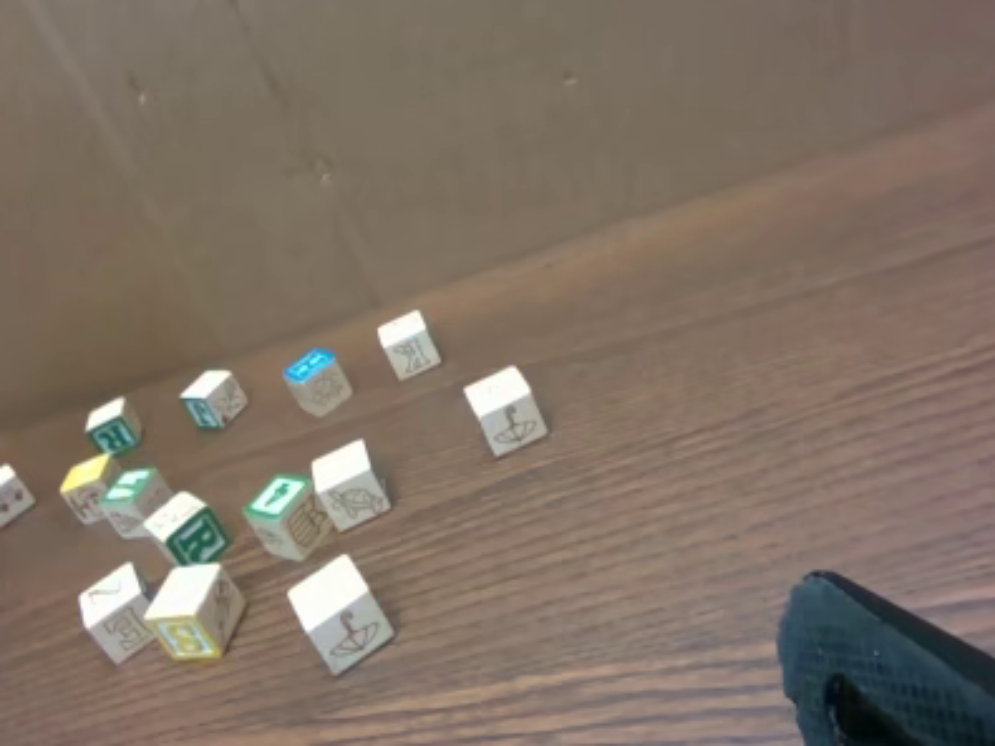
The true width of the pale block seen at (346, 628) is 3.0 cm.
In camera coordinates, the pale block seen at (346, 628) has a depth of 33.2 cm.
